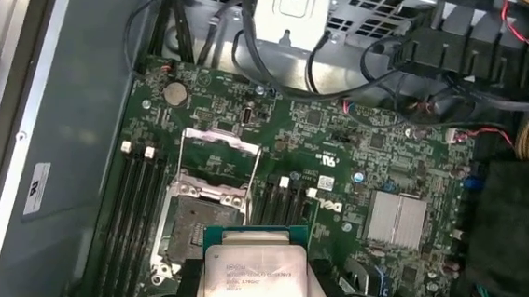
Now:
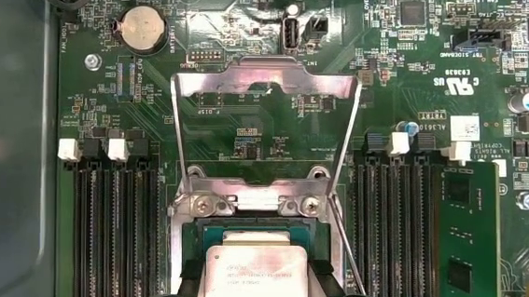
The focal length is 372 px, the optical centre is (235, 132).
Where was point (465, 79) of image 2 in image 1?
[332, 158]
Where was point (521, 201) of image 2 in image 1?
[343, 226]
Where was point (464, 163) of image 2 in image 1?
[310, 198]
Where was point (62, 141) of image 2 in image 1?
[124, 142]
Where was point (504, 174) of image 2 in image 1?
[339, 211]
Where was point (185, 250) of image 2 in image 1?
[169, 211]
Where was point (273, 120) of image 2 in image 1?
[229, 155]
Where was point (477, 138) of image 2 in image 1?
[330, 189]
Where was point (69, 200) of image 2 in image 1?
[117, 171]
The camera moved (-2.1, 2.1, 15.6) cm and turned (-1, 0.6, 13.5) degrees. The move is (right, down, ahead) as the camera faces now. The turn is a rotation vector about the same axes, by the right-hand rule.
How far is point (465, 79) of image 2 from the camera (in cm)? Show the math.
Match in image 1: (332, 158)
Lens distortion: small
Corrected for the turn = (332, 158) rotated by (1, -0.6, -13.5) degrees = (330, 129)
Disparity in x = 330 − 465 = -135 px
Pixels from centre = 330 − 235 = 95 px
Depth = (focal length × move right − pixels from centre × move ahead) ÷ disparity = (372 × (-2.1) − 95 × 15.6) ÷ (-135) = (-781.2 − 1482) ÷ (-135) = -2263.2 ÷ (-135) = 16.8 cm
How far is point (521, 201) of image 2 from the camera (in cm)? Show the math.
Match in image 1: (343, 226)
Lens distortion: small
Corrected for the turn = (343, 226) rotated by (1, -0.6, -13.5) degrees = (356, 192)
Disparity in x = 356 − 521 = -165 px
Pixels from centre = 356 − 235 = 121 px
Depth = (focal length × move right − pixels from centre × move ahead) ÷ disparity = (372 × (-2.1) − 121 × 15.6) ÷ (-165) = (-781.2 − 1887.6) ÷ (-165) = -2668.8 ÷ (-165) = 16.2 cm
